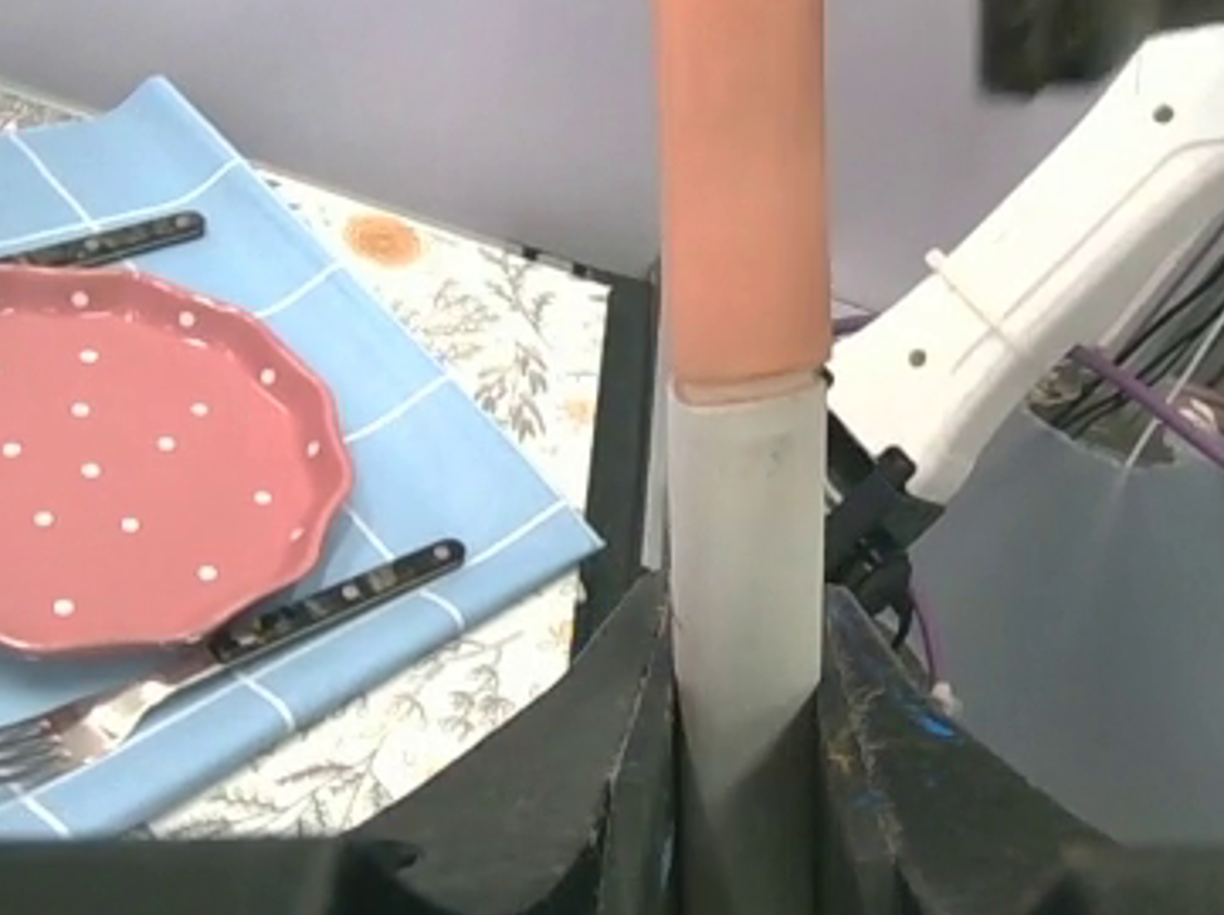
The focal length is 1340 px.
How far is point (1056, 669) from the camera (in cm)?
68.3
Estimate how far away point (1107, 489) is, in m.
0.813
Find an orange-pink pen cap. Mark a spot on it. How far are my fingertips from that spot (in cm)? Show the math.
Where the fingertips would meet: pixel (747, 607), depth ~ 14.9 cm
Orange-pink pen cap: pixel (737, 8), depth ~ 9.1 cm
Forward = object depth - fingertip depth = 9.1 - 14.9 = -5.8 cm
Right of the fingertips ~ 0.0 cm
Down from the fingertips ~ -4.8 cm
Total distance = sqrt(forward**2 + right**2 + down**2) = sqrt((-5.8)**2 + 0.0**2 + (-4.8)**2) = 7.5 cm
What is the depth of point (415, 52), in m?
0.699
